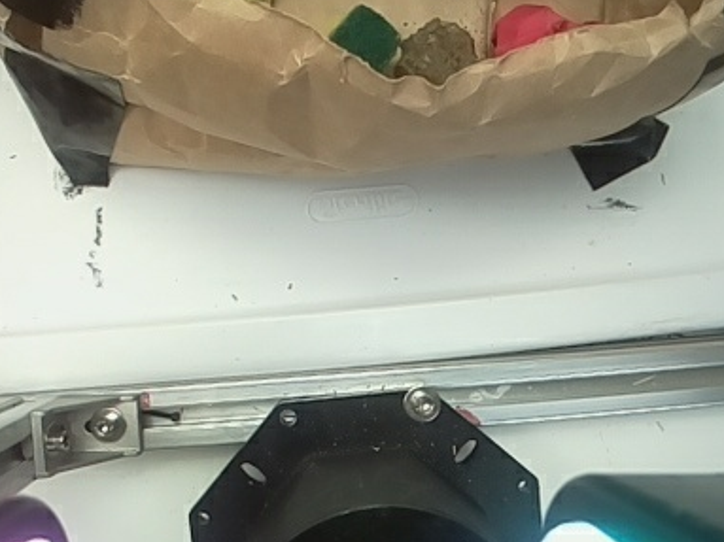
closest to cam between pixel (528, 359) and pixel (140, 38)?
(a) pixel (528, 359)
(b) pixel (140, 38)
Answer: (b)
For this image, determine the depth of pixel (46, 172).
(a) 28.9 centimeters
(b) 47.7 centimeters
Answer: (a)
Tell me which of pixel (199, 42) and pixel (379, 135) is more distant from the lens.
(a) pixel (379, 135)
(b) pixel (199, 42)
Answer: (a)
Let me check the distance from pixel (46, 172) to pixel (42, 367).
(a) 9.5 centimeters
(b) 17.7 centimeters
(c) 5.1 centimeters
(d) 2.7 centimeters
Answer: (a)
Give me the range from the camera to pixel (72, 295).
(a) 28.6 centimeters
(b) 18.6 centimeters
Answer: (a)
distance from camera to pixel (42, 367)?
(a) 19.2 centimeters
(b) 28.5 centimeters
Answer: (b)
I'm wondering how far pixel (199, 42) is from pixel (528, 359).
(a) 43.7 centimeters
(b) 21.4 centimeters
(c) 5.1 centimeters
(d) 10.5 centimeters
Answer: (b)
